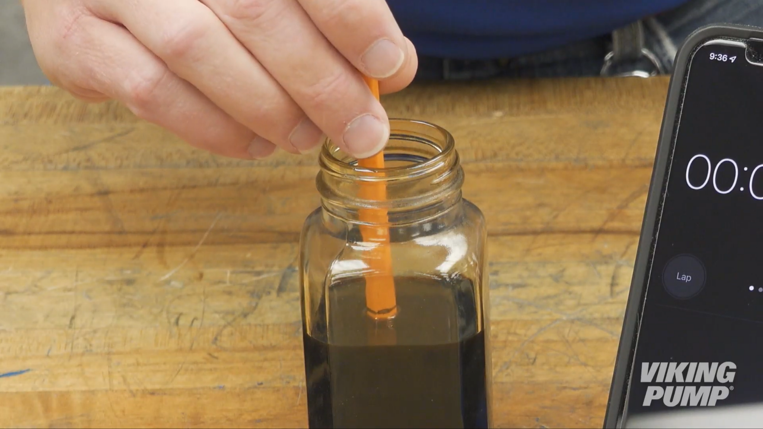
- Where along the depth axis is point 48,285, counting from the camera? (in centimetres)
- Point 48,285 sits about 44.6 centimeters away.
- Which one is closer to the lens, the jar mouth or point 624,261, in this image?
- The jar mouth is closest.
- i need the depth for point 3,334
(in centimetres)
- That's 42.6 centimeters.
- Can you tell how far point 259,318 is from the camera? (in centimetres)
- Around 43.1 centimeters.
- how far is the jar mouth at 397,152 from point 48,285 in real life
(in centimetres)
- About 14.6 centimeters apart.
